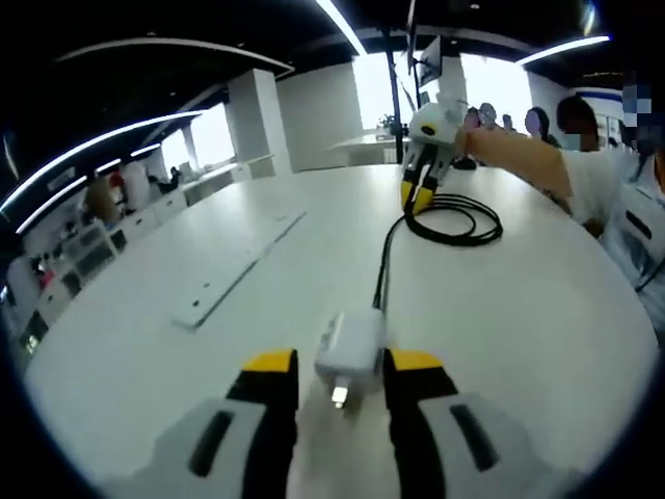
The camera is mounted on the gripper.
the long flat strip at (236,279) depth estimate (millimeters) = 248
the broad white round table at (156,260) distance from viewpoint (millimeters) = 347
distance from the long flat strip at (236,279) to the broad white round table at (156,260) (millimeters) = 277
the white charger adapter at (351,351) distance to camera (millimeters) = 96
distance from camera to the surface at (167,217) (millimeters) = 1722
true distance the surface at (167,217) to the white charger adapter at (351,351) (millimeters) = 2399
farther item, the surface at (419,69) vs the surface at (497,172) = surface at (419,69)
